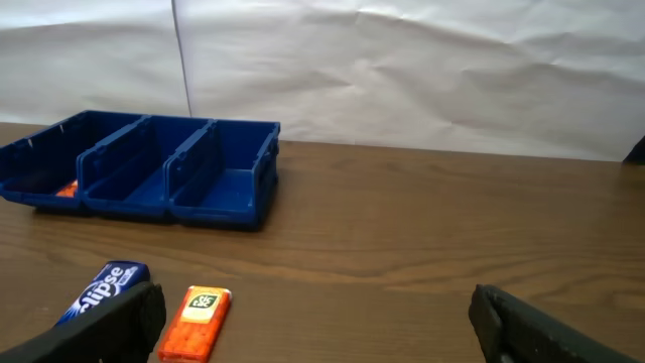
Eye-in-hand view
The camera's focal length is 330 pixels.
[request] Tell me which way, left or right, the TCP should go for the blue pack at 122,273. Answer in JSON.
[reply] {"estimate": "left"}
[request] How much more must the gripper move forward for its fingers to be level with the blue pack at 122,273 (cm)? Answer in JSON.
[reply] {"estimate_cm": 14.2}
